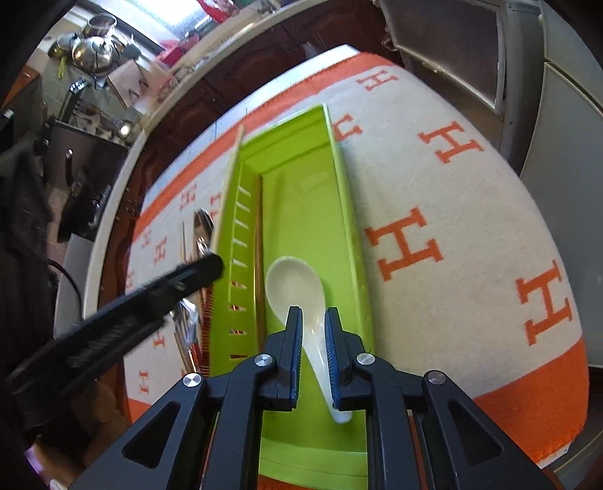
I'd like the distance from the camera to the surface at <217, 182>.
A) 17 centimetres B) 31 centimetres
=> B
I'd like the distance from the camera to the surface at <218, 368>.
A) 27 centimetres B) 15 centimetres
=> B
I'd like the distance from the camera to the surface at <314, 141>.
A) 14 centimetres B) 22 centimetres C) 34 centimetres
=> B
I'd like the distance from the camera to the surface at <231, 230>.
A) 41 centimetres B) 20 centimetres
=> B
